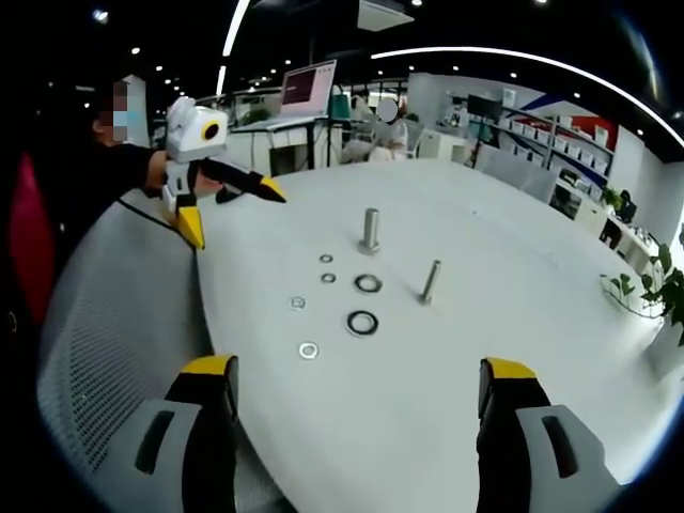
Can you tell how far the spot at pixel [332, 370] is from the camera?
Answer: 19.2 cm
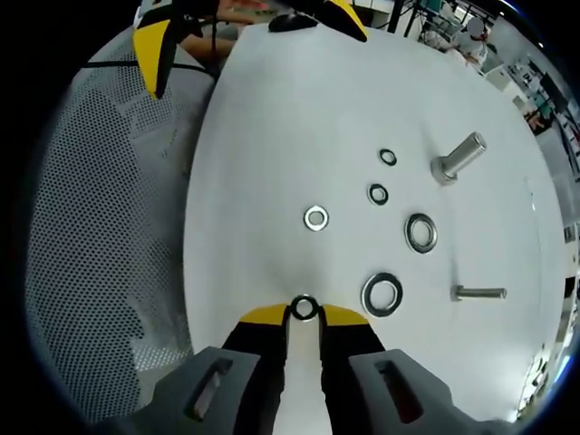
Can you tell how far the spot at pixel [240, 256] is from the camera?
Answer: 13.7 cm
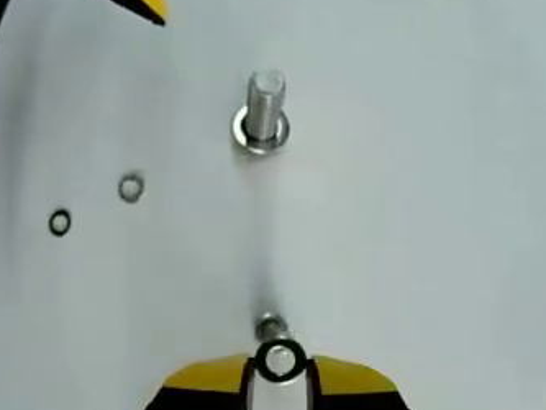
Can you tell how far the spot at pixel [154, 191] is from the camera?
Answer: 21.3 cm
